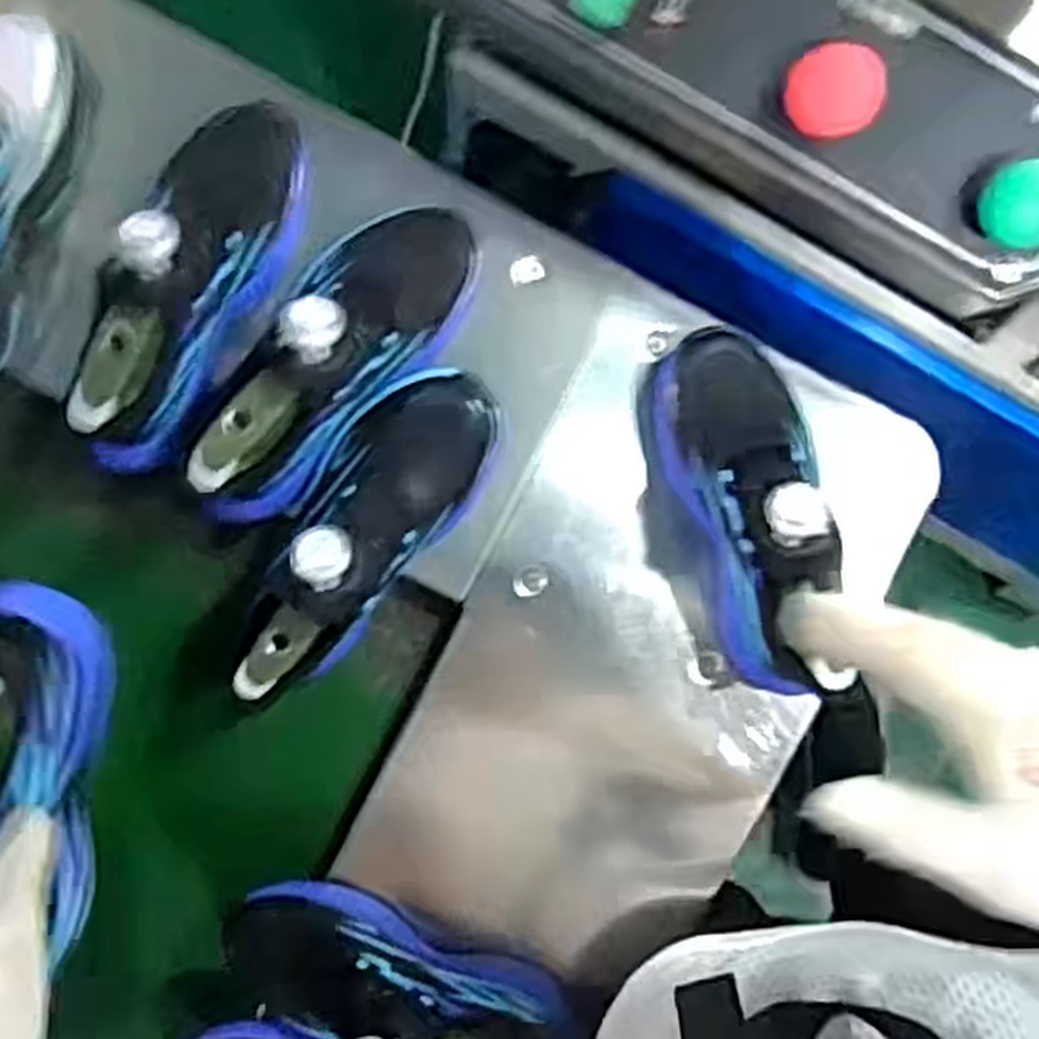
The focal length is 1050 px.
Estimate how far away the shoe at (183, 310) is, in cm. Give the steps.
Edge pixels: (285, 112), (79, 441)
Real size parallel to the image plane ~ 22.5 cm
Size in the image = sqrt((285 - 79)**2 + (441 - 112)**2) = 388 px
Depth = focal length * real size / size in the image = 1050 * 22.5 / 388 = 60.9 cm
